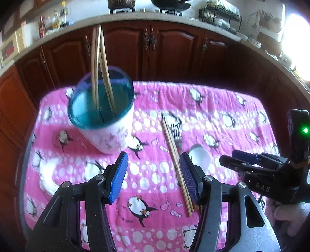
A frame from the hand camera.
**Question:** how far away is the pink penguin cloth seen at 213,108 from the camera in this shot
Answer in a sentence.
**Answer:** In camera coordinates, the pink penguin cloth seen at 213,108 has a depth of 0.327 metres.

**Question:** How far into the scene is the spot at 180,194, counting from the camera? Answer in a sentence.
**Answer:** From the viewpoint of this photo, the spot at 180,194 is 0.201 metres away.

**Question:** What's nearer the camera in this picture, the spot at 217,74 or the spot at 203,116? Answer in a sentence.
**Answer:** Comparing the spot at 217,74 with the spot at 203,116, the nearer to the camera is the spot at 203,116.

**Question:** Next, the distance between the spot at 203,116 and the pink penguin cloth seen at 213,108. Answer in a sentence.
**Answer:** Measured in 3D, the distance from the spot at 203,116 to the pink penguin cloth seen at 213,108 is 0.043 metres.

**Question:** ok so the spot at 175,64 and the spot at 165,133, which one is further away from the camera in this shot
Answer in a sentence.
**Answer:** Of the spot at 175,64 and the spot at 165,133, the one sitting further away is the spot at 175,64.

